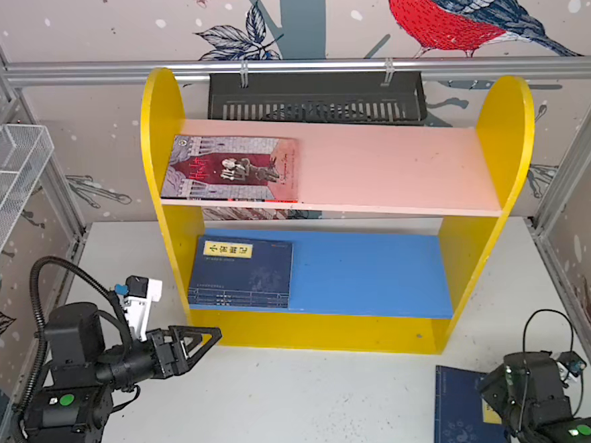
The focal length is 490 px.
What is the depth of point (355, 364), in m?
0.976
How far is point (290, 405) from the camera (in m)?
0.925
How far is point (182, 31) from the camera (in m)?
0.910
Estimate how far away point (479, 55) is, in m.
0.948
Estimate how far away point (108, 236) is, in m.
1.234
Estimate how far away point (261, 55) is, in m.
0.957
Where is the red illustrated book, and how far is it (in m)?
(201, 167), 0.733 m
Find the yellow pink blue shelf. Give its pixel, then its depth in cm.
(390, 224), 121.4 cm
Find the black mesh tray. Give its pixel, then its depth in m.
(269, 98), 0.974 m
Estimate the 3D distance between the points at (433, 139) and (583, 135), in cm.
48.8
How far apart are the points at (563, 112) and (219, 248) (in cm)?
77.7
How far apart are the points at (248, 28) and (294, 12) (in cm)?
9.0
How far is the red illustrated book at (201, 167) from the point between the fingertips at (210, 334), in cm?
25.3
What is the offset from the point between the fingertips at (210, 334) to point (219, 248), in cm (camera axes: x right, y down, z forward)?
-1.4, -13.8, 20.4
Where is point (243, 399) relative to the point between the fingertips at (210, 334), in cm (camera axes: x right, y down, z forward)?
3.3, 15.2, 19.5
